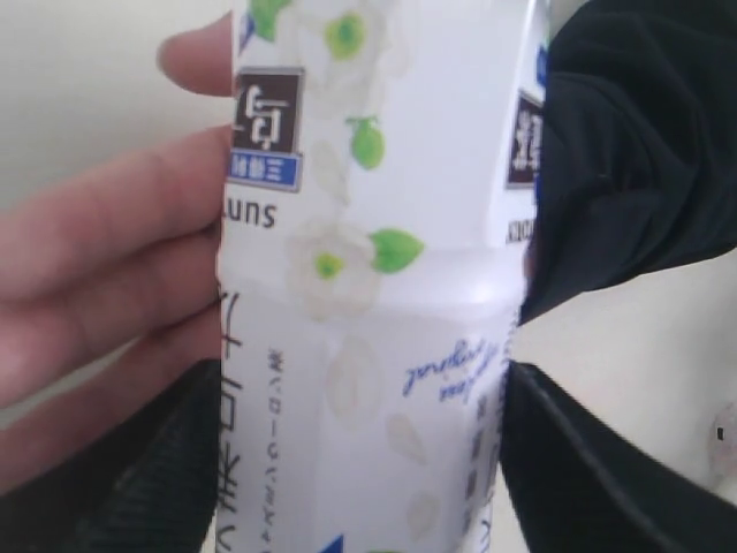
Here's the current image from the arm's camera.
**Question:** How far from the camera would you say the spot at pixel (82,331) is? Roughly is fine.
**Answer:** 4 inches

**Question:** What's farther from the viewpoint: the spot at pixel (532,69) or the spot at pixel (101,533)?
**Answer:** The spot at pixel (532,69)

**Question:** Which is closer to where the photo was taken from, the spot at pixel (451,466) or the spot at pixel (603,144)?
**Answer:** The spot at pixel (451,466)

**Question:** Find the distance between the spot at pixel (580,489) and the camera. Roughly is fine.
**Answer:** 3 inches

**Question:** For the log: distance between the spot at pixel (101,533) and the spot at pixel (451,466)? Roughly is fine.
**Answer:** 2 inches

**Question:** Please determine how far apart the spot at pixel (603,144) and the spot at pixel (580,489) are. Roughly is fine.
**Answer:** 6 inches

**Question:** what is distance of the spot at pixel (257,363) to the camera
Roughly is fine.
**Answer:** 4 inches

**Question:** How much distance lies between the spot at pixel (82,331) and the spot at pixel (532,69), point to point? Roughly is fine.
**Answer:** 4 inches

